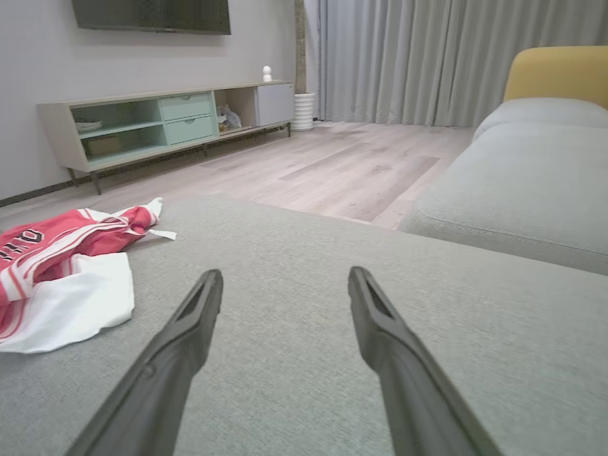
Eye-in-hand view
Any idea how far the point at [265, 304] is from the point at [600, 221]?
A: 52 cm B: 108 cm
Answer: A
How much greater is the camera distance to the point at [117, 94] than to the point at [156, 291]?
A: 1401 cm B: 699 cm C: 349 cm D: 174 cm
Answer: D
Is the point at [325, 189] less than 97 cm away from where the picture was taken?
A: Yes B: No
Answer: B
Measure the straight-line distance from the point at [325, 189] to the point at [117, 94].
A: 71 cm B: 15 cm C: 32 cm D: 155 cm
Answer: D
